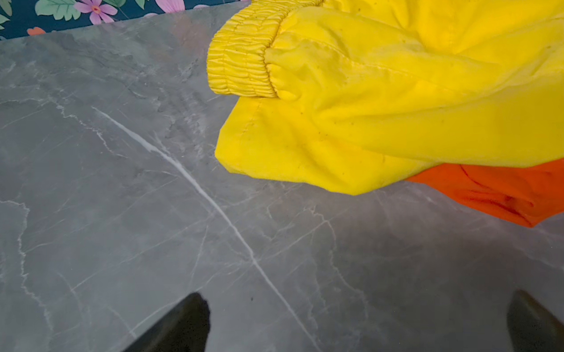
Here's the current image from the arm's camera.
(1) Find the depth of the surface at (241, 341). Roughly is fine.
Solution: Its depth is about 18cm.
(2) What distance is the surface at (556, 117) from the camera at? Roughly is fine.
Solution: It's roughly 11cm from the lens.
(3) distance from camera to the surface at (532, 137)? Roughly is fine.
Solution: It's roughly 11cm from the lens.
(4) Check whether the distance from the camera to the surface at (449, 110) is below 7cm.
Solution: No
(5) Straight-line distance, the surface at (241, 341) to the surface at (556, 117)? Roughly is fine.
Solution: About 19cm, straight-line.
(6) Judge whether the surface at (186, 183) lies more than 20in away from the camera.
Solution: No
